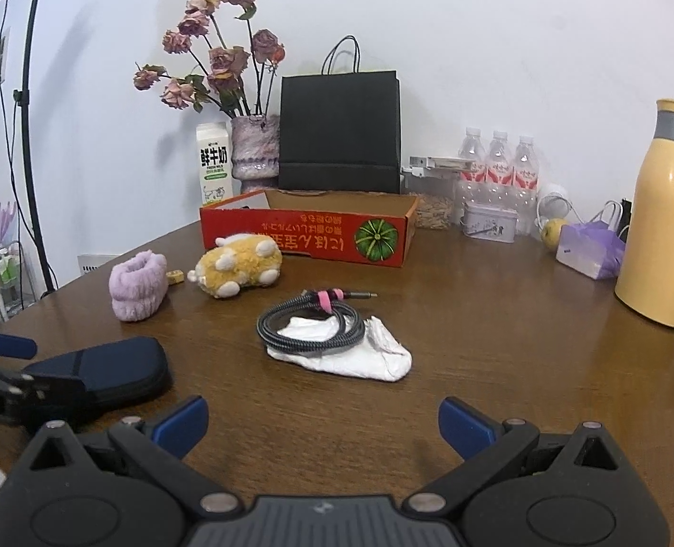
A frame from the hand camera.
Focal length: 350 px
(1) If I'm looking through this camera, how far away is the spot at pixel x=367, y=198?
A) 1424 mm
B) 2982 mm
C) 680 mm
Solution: C)
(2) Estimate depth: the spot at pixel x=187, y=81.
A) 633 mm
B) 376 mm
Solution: A)
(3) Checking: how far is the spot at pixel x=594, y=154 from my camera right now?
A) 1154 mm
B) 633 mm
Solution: B)
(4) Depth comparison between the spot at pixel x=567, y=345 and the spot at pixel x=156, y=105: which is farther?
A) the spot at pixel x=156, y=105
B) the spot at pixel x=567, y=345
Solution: A)
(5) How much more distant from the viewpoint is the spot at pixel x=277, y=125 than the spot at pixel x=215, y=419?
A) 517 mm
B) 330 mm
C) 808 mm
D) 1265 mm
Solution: A)
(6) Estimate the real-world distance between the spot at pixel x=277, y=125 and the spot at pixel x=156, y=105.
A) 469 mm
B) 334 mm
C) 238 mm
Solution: A)
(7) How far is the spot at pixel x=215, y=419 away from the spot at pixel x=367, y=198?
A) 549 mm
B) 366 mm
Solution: A)
